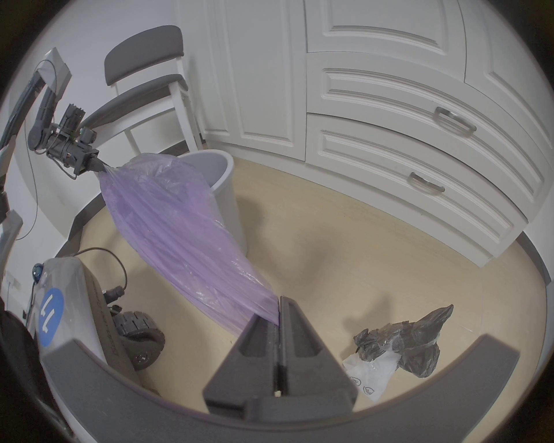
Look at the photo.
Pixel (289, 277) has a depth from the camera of 13 in.
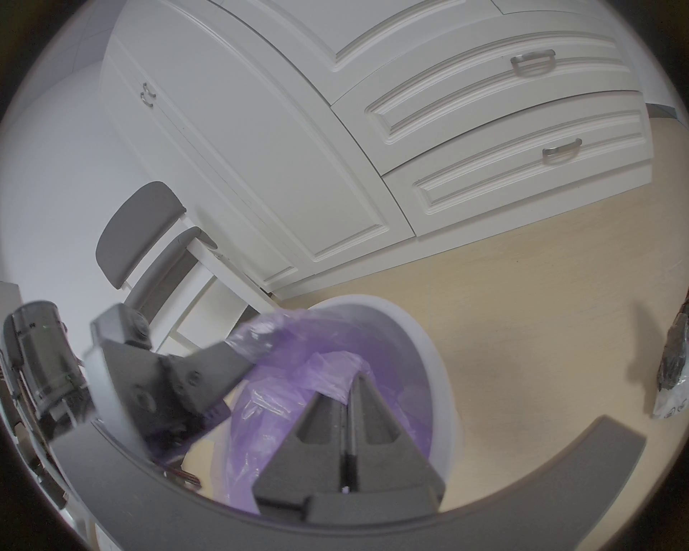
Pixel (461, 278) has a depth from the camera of 15 in.
